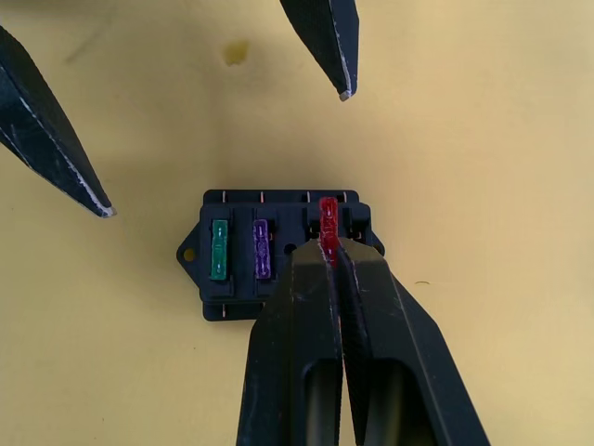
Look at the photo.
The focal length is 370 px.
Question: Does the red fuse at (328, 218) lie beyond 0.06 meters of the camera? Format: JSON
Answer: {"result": true}

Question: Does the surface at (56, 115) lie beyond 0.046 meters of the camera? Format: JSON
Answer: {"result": true}

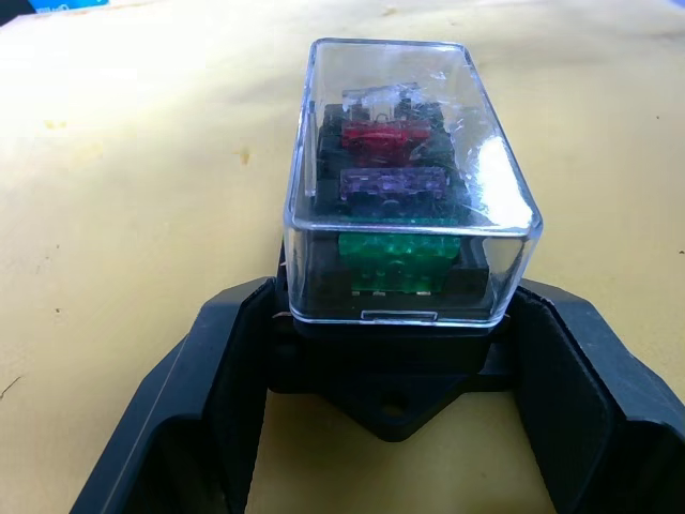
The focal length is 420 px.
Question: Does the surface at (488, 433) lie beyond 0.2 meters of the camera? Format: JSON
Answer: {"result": false}

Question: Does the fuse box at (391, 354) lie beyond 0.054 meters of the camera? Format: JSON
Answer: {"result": true}

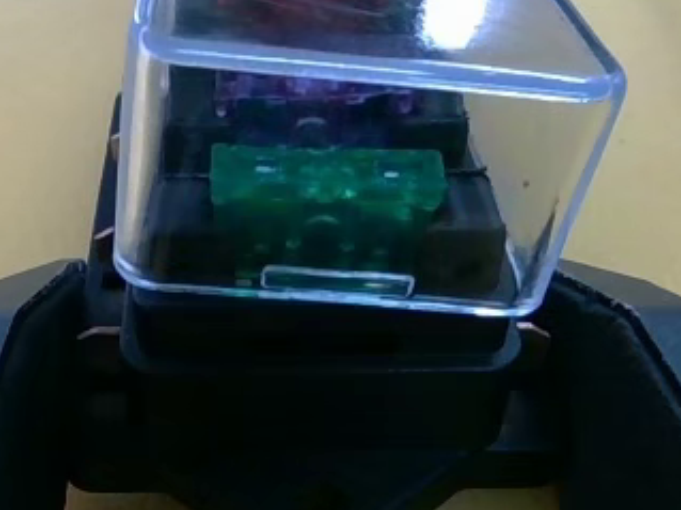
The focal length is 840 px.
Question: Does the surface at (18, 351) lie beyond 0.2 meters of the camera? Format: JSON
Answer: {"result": false}

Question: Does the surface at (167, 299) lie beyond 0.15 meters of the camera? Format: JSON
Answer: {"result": false}

